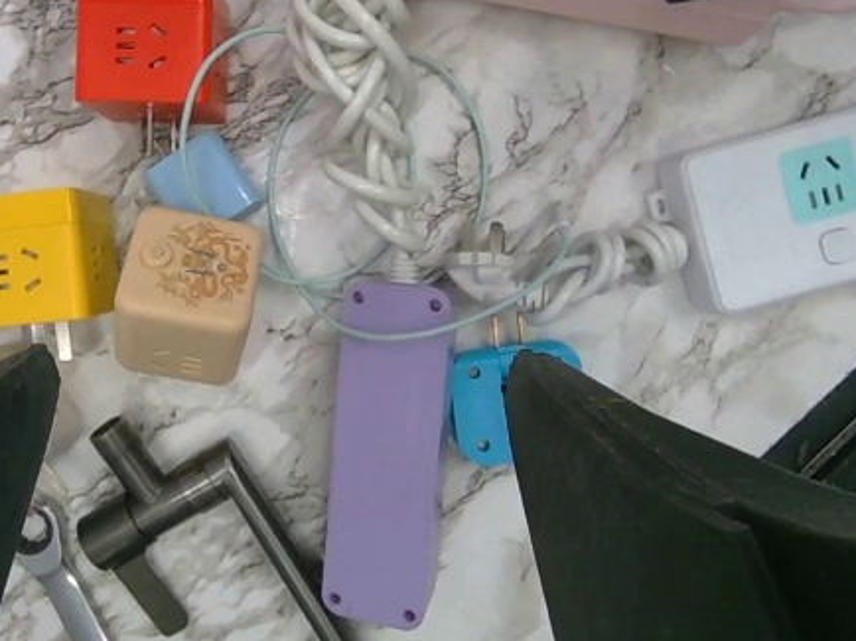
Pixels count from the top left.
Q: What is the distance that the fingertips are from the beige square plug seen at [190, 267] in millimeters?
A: 184mm
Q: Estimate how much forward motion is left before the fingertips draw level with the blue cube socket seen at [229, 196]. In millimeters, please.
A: 181mm
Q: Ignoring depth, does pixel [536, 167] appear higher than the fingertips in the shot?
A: Yes
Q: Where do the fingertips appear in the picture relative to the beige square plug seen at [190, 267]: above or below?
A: Below
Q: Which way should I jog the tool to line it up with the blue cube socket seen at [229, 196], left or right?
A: Left
